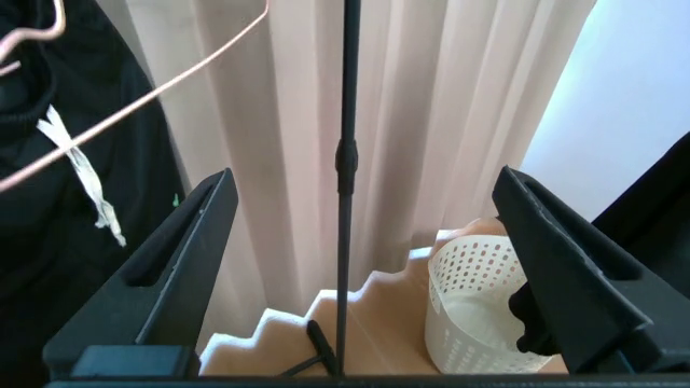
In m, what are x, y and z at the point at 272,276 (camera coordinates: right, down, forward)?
(-0.212, 0.247, 1.053)

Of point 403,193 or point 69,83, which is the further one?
point 403,193

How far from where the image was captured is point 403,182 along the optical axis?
1054mm

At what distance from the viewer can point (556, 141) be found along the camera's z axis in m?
1.251

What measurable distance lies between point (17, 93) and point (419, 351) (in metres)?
1.144

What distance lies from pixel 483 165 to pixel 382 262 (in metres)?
0.511

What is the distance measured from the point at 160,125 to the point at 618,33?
1.232 meters

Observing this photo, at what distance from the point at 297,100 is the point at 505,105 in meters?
0.733

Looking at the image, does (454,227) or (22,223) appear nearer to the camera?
(22,223)

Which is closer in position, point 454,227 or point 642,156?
point 642,156

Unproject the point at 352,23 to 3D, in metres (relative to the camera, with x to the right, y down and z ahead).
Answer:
(0.010, -0.197, 0.403)

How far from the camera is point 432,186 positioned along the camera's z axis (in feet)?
3.848

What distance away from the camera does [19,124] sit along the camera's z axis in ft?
0.990

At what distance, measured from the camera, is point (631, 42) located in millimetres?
992

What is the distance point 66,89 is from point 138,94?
117 millimetres

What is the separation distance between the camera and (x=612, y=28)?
101.7 centimetres

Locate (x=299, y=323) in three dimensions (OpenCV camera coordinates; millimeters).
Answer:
(-148, 436, 1179)

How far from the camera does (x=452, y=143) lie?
3.532 ft

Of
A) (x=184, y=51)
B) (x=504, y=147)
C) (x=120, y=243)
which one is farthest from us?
(x=504, y=147)

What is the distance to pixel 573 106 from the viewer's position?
3.838 feet

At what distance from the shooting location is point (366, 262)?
1.221 m

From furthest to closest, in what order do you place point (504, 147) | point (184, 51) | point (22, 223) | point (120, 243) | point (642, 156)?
point (504, 147) → point (642, 156) → point (184, 51) → point (120, 243) → point (22, 223)

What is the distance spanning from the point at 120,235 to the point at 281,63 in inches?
15.48
